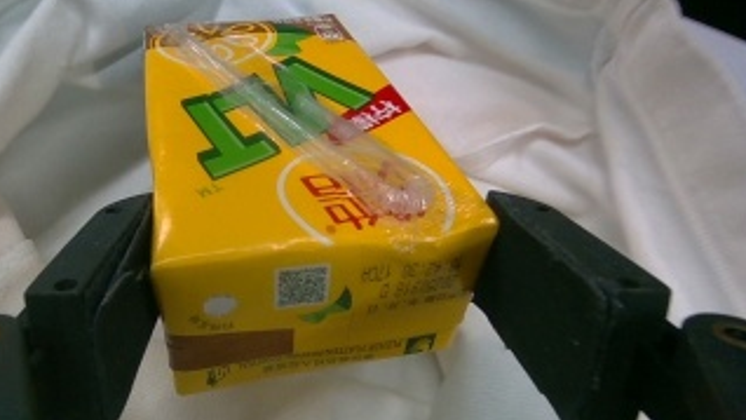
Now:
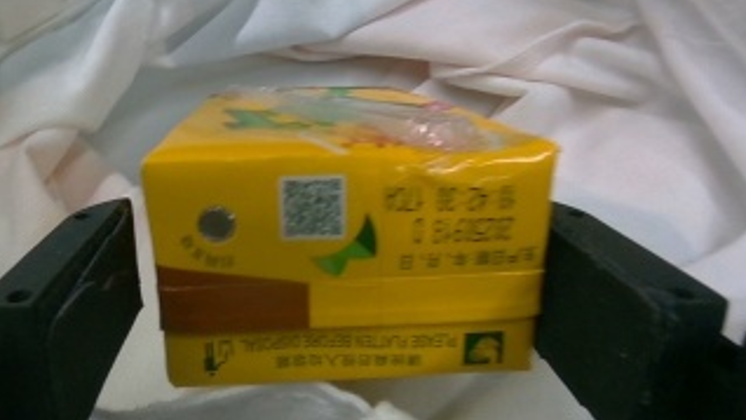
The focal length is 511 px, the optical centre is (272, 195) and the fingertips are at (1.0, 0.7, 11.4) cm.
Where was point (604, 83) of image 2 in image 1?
[549, 193]
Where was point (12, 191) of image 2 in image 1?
out of view
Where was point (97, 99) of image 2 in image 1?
out of view
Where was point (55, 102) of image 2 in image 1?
out of view
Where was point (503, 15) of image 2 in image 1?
[467, 96]
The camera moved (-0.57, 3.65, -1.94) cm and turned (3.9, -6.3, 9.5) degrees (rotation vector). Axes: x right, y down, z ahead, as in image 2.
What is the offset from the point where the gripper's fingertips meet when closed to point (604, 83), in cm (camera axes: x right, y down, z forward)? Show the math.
Same point in image 1: (549, 193)
Lens distortion: small
Corrected for the turn = (549, 193) rotated by (-3.9, 6.3, -9.5) degrees = (624, 175)
Disparity in y = 175 − 83 = 92 px
Pixels from centre = 175 − 195 = -20 px
Depth = (focal length × move down − pixels from centre × move ahead) ÷ disparity = (511 × 3.65 − (-20) × (-1.94)) ÷ 92 = (1865.15 − 38.8) ÷ 92 = 1826.35 ÷ 92 = 19.9 cm
Right of the camera ≈ 13.1 cm
Down from the camera ≈ -4.4 cm
From the fingertips = (right, down, depth) − fingertips = (13.1, -4.4, 19.9) − (1.0, 0.7, 11.4) = (12.1, -5.1, 8.5) cm
Is that point where the fingertips would close? no
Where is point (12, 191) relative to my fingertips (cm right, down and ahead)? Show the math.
Same point in image 1: out of view, so can't triangulate
Depth ≈ 14.5 cm
Right of the camera = (x − centre x) × depth ÷ focal length = (12 − 272) × 14.5 ÷ 511 = -7.4 cm
Down from the camera = (y − centre y) × depth ÷ focal length = (191 − 195) × 14.5 ÷ 511 = -0.1 cm
From the fingertips = (right, down, depth) − fingertips = (-7.4, -0.1, 14.5) − (1.0, 0.7, 11.4) = (-8.4, -0.8, 3.1) cm
Is that point where the fingertips would close? no
